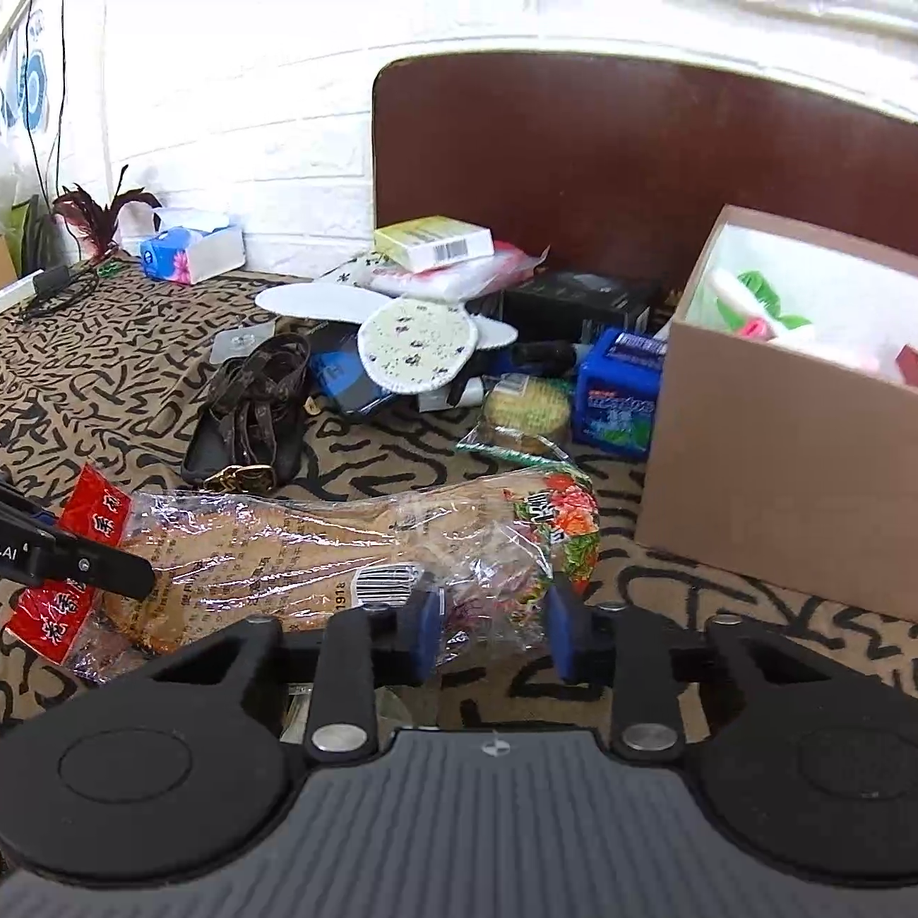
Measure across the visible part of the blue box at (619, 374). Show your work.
Actual size ≈ 7.0 cm
Edges: (607, 449), (627, 331)
Size in the image = √((627 - 607)² + (449 - 331)²) = 120 px
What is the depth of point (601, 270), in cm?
43.0
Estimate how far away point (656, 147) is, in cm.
35.2
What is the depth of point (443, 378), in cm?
27.1
